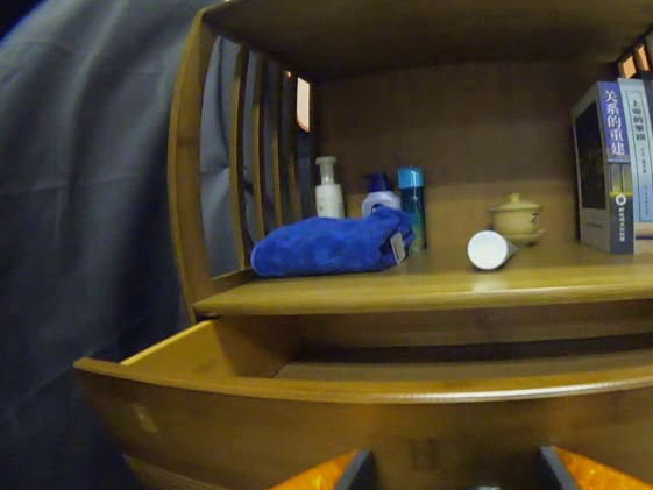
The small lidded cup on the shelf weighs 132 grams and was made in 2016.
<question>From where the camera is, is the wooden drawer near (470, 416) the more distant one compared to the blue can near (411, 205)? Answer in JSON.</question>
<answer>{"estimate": false}</answer>
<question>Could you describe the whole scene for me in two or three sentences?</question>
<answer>A wooden cabinet has an open shelf holding a folded towel, several bottles, a small lidded cup, a white object lying on its side and some upright books. Below the shelf, a wide curved drawer is pulled open. Dark fabric hangs on the left, and the orange and dark tips of a gripper show at the bottom edge.</answer>
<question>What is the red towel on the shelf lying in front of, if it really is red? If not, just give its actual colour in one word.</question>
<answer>Blue</answer>
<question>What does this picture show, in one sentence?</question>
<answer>It shows a gripper's view of a wooden cabinet with an open drawer beneath a shelf of toiletries, a towel, a lidded cup and books.</answer>
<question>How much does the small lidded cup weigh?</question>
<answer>132 grams</answer>
